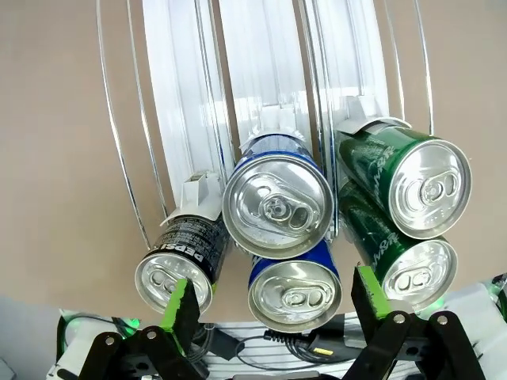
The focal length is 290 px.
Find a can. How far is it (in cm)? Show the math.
Location: (277, 207)
Opposite edges: (227, 228), (319, 171)
Size in the image = √((319 − 227)² + (228 − 171)²) = 108 px
Actual size ≈ 5.0 cm
Depth = focal length × actual size ÷ size in the image = 290 × 5.0 ÷ 108 = 13.4 cm
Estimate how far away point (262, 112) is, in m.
0.221
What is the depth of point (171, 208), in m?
0.290
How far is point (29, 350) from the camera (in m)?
1.674
